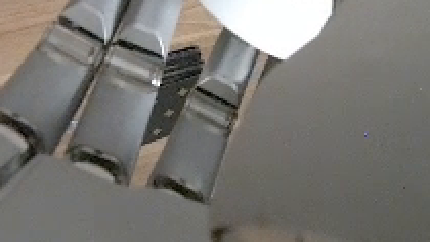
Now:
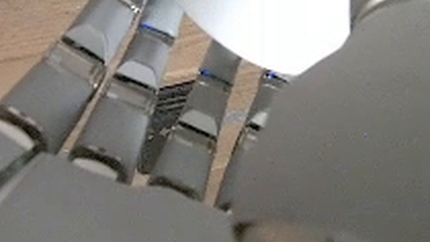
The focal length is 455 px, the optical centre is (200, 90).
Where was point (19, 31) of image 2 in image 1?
out of view
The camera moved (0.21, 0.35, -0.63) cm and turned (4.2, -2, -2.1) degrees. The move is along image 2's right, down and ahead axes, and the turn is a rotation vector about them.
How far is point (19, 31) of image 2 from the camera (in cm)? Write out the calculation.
In image 1: out of view, so can't triangulate
Depth by eye ~ 25.8 cm
